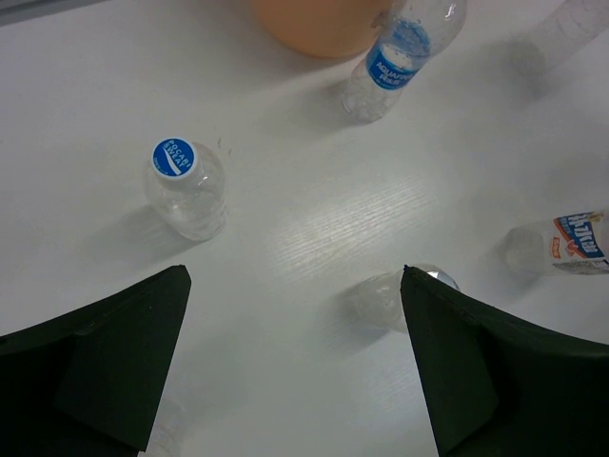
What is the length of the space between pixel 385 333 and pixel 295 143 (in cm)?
26.1

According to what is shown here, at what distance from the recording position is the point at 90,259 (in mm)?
404

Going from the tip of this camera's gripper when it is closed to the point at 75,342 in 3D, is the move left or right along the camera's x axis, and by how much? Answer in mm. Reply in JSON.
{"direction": "left", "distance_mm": 43}

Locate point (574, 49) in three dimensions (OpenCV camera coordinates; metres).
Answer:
(0.385, -0.259, 0.534)

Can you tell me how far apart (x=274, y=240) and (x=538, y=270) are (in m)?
0.336

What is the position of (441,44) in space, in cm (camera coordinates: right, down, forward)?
(12.4, -17.2, 34.5)

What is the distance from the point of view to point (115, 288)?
40.5cm

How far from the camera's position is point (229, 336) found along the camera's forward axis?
0.420 metres

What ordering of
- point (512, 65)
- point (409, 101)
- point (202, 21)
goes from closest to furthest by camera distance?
point (202, 21)
point (409, 101)
point (512, 65)

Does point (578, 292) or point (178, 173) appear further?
point (578, 292)

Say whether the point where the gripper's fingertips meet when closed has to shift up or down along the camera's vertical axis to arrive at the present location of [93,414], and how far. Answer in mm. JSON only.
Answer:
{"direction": "down", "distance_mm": 25}

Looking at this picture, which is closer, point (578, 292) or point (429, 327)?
point (429, 327)

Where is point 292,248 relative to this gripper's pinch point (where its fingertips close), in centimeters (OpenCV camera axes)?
(-1.2, 0.5, 30.0)

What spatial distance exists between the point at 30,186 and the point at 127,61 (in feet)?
0.600

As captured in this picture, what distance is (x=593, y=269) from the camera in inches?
15.72

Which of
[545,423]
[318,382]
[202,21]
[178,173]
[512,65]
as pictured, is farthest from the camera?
[512,65]

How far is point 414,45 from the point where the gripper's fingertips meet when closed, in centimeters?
29.5

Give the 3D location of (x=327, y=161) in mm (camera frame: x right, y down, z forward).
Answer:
(25, -86, 475)

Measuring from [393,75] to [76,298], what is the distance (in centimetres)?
41.3

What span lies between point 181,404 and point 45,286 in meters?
0.192

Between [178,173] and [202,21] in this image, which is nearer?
[178,173]

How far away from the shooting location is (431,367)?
11.5 cm

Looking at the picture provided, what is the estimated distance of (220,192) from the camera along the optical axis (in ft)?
0.969

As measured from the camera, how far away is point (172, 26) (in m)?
0.465

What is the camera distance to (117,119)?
0.433 meters

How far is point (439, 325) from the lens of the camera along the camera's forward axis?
107 millimetres

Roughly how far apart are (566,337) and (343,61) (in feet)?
1.608
